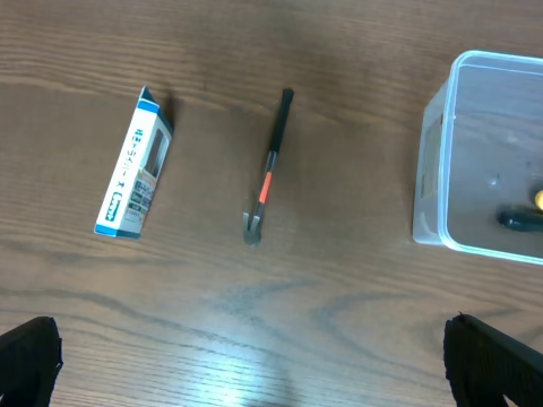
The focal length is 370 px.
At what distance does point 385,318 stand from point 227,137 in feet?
0.87

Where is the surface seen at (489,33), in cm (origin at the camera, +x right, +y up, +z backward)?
(26.5, 20.8, -45.1)

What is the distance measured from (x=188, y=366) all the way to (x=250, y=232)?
157mm

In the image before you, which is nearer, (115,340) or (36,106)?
(115,340)

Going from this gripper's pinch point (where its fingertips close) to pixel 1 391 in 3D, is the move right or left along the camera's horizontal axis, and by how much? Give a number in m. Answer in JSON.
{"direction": "left", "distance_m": 0.049}

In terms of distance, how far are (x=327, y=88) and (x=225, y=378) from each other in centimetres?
34.5

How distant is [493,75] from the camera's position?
0.36m

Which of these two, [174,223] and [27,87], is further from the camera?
[27,87]

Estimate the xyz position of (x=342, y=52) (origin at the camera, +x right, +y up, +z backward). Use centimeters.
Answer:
(8.5, 18.3, -44.6)

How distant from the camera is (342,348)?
0.39m

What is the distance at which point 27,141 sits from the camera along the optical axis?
42.6cm

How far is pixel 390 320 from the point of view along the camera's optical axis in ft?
1.29

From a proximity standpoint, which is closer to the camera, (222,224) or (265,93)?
(222,224)

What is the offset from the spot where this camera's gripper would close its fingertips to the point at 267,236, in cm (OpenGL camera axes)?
(-0.2, -0.3, -31.4)

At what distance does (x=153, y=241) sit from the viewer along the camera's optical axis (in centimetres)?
40.7

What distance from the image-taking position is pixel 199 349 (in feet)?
1.27

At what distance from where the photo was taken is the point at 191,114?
0.43 metres

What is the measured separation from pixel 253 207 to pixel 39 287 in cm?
25.5

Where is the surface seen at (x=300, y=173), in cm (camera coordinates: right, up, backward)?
(3.2, 3.4, -42.1)

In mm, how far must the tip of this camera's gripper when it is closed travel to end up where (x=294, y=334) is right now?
316

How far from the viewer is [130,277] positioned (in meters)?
0.40

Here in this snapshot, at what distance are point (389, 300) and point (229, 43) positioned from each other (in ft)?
1.16

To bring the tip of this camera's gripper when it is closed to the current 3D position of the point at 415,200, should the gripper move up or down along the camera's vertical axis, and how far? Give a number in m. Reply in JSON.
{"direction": "up", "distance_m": 0.037}

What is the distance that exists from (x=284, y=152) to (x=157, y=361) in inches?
10.54

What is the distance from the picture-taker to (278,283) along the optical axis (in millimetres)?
400
